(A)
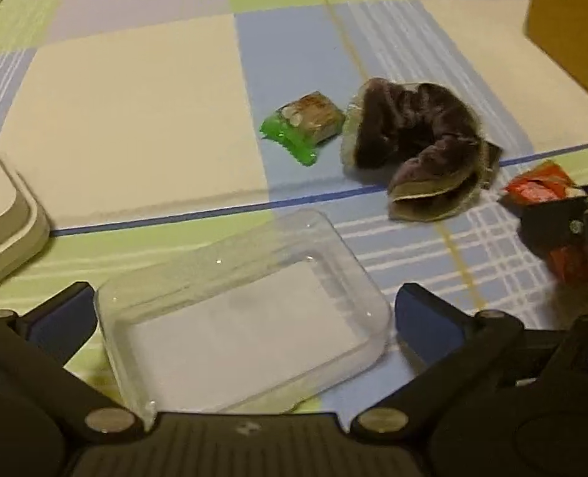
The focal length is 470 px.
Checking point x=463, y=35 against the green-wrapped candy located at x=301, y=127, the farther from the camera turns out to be point x=463, y=35.
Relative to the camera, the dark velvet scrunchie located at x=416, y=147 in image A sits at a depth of 7.7 in.
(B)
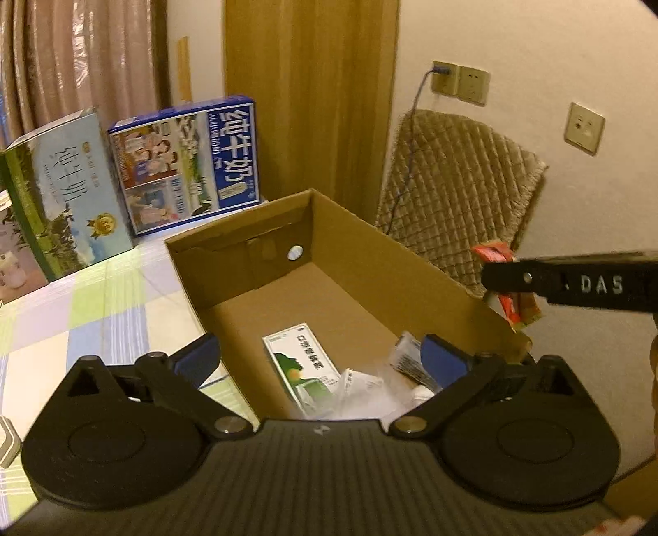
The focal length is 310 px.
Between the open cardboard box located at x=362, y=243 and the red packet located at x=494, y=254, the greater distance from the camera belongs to the open cardboard box.
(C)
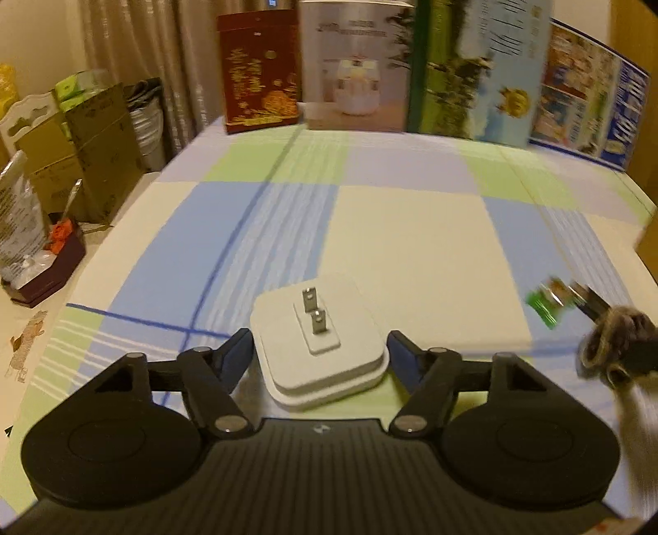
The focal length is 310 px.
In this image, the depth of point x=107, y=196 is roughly 31.8 in.
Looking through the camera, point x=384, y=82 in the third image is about 13.5 in away.
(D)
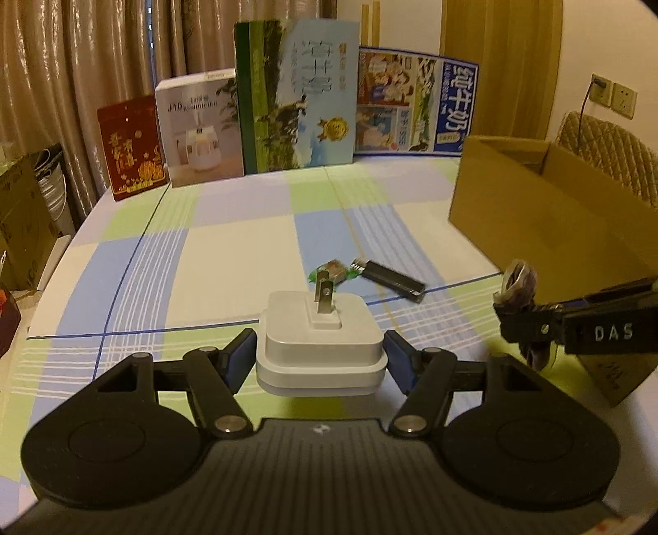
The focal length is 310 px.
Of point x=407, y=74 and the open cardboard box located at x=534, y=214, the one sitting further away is point x=407, y=74.
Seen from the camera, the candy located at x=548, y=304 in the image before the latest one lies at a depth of 6.7 in.
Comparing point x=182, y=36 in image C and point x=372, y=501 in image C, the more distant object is point x=182, y=36 in image C.
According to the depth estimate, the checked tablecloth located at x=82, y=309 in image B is 15.5 in from the camera.
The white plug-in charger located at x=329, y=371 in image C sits 5.0 in from the camera.
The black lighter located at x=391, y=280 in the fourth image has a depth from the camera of 12.3 in.
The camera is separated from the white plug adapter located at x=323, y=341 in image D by 5.0 in.
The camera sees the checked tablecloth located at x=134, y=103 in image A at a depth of 9.6 in.
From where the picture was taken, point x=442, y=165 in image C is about 12.8 in away.
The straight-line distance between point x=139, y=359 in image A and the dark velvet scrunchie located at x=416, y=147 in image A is 5.6 in.
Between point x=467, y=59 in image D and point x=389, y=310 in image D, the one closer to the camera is point x=389, y=310 in image D.
